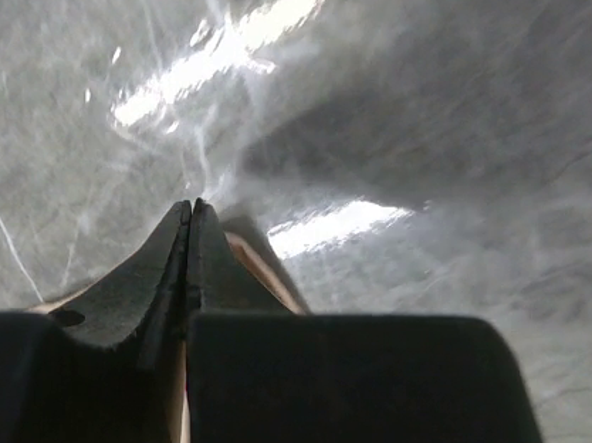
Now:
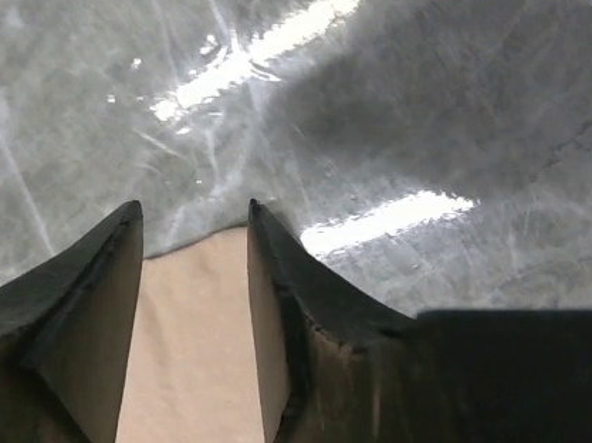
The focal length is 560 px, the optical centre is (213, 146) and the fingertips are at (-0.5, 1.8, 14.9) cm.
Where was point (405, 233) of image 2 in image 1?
[416, 236]
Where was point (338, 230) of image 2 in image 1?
[343, 234]
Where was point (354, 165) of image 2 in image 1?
[361, 163]
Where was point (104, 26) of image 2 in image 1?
[79, 13]
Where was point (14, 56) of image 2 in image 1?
out of view
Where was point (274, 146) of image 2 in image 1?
[273, 144]
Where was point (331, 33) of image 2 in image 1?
[339, 17]
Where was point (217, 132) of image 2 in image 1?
[209, 130]
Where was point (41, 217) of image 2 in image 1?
[8, 228]
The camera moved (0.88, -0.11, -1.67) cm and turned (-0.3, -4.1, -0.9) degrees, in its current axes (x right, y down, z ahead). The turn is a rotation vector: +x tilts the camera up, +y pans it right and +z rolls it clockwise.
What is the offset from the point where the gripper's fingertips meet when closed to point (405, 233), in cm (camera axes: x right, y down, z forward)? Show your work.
Match in image 1: (416, 236)
Lens distortion: small
Without the rotation = (416, 236) rotated by (0.3, 4.1, 0.9) degrees = (461, 239)
Parallax in x = 461 - 405 = 56 px
Pixels from centre = 461 - 213 = 248 px
Depth = (focal length * move right - pixels from centre * move ahead) / parallax = (560 * 0.88 - 248 * (-1.67)) / 56 = (492.8 - (-414.16)) / 56 = 906.96 / 56 = 16.2 cm
Right of the camera = (x - centre x) * depth / focal length = (405 - 213) * 16.2 / 560 = 5.6 cm
Down from the camera = (y - centre y) * depth / focal length = (233 - 146) * 16.2 / 560 = 2.5 cm
From the fingertips = (right, down, depth) - fingertips = (5.6, 2.5, 16.2) - (-0.5, 1.8, 14.9) = (6.1, 0.7, 1.3) cm
Would closing now pinch that exact spot? no
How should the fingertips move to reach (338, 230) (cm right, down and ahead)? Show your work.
Match in image 1: (343, 234)
Lens distortion: small
Without the rotation = (343, 234) rotated by (0.3, 4.1, 0.9) degrees = (384, 235)
Parallax in x = 384 - 338 = 46 px
Pixels from centre = 384 - 213 = 171 px
Depth = (focal length * move right - pixels from centre * move ahead) / parallax = (560 * 0.88 - 171 * (-1.67)) / 46 = (492.8 - (-285.57)) / 46 = 778.37 / 46 = 16.9 cm
Right of the camera = (x - centre x) * depth / focal length = (338 - 213) * 16.9 / 560 = 3.8 cm
Down from the camera = (y - centre y) * depth / focal length = (230 - 146) * 16.9 / 560 = 2.5 cm
From the fingertips = (right, down, depth) - fingertips = (3.8, 2.5, 16.9) - (-0.5, 1.8, 14.9) = (4.3, 0.7, 2.0) cm
Would closing now pinch that exact spot? no
